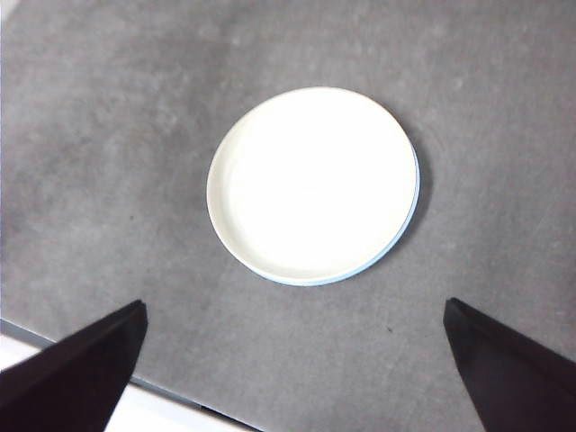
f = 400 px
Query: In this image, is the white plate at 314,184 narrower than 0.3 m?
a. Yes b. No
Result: a. Yes
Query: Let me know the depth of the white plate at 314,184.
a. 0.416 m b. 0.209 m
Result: a. 0.416 m
